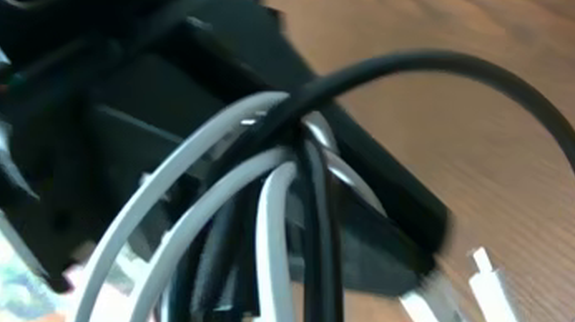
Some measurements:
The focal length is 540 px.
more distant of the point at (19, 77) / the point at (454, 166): the point at (454, 166)
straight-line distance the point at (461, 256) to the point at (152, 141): 23.8 cm
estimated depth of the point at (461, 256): 30.8 cm
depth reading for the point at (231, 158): 10.7 cm
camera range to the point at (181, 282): 11.3 cm
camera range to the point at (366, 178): 12.1 cm
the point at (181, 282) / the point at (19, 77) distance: 6.0 cm
